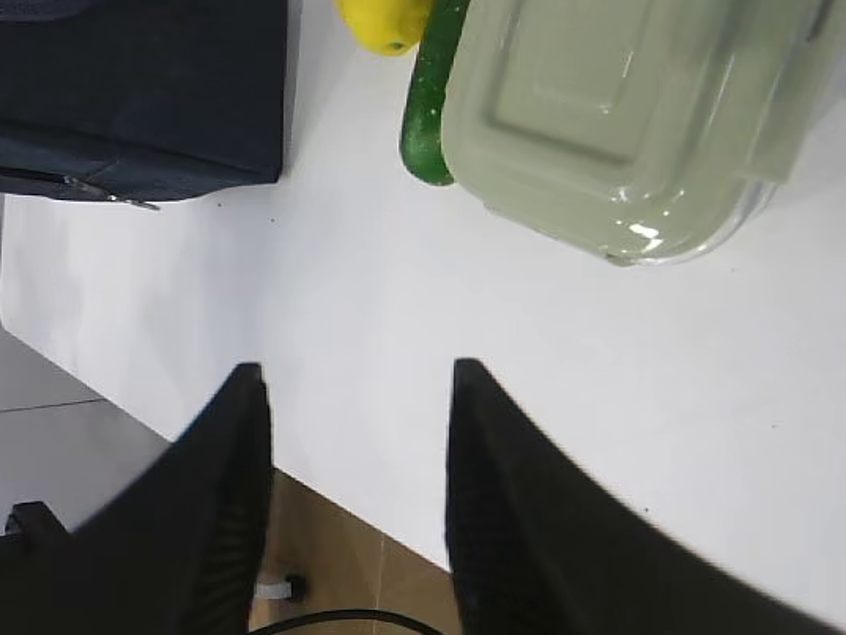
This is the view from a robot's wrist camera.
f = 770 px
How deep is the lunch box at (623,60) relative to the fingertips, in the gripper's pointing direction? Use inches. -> 4.0 inches
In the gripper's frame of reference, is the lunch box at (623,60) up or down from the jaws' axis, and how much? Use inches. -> 1.4 inches up
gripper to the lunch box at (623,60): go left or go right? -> Right
